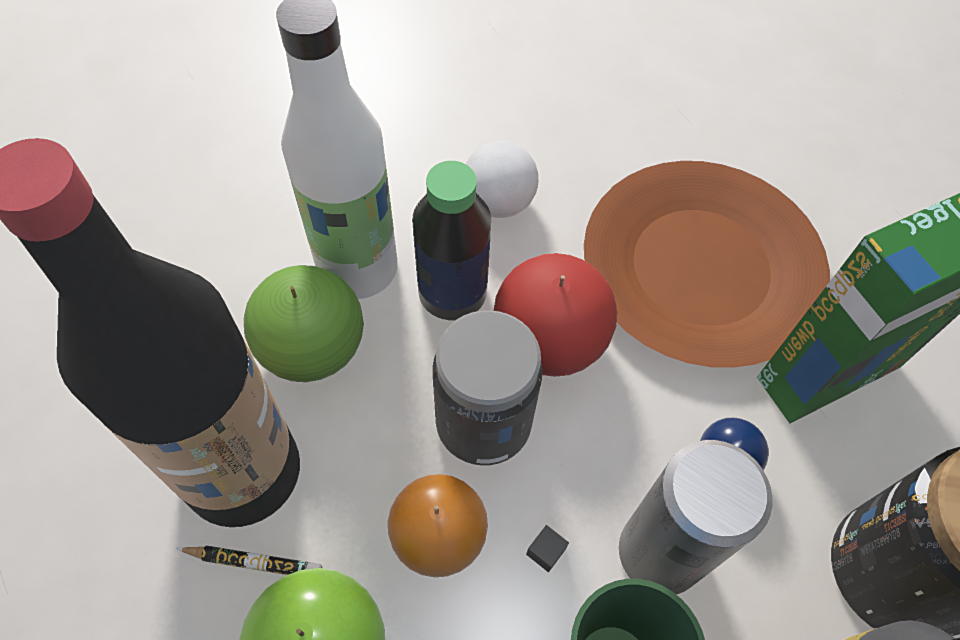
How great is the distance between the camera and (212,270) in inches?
23.70

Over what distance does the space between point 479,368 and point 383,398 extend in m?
0.123

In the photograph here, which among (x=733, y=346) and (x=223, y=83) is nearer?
(x=733, y=346)

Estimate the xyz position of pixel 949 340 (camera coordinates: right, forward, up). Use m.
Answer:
(0.337, 0.588, -0.015)

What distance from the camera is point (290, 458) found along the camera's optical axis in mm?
503

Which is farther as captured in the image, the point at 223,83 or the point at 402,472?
the point at 223,83

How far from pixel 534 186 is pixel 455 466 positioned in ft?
0.695

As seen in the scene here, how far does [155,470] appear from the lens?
1.393 ft

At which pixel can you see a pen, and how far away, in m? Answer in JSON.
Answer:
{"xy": [248, 560], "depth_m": 0.494}

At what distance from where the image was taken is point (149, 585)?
0.495 m

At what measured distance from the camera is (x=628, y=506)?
525 millimetres

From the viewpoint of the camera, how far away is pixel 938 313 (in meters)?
0.473

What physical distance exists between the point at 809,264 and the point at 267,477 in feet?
1.339

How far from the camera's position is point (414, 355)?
0.573 meters

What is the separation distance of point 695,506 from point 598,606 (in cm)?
9.0

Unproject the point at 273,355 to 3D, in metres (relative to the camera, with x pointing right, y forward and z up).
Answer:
(-0.129, 0.512, -0.022)

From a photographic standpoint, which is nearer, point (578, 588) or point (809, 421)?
point (578, 588)

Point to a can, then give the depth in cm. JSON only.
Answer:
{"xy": [696, 515], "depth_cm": 38.7}

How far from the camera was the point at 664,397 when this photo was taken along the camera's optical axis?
56.2 cm
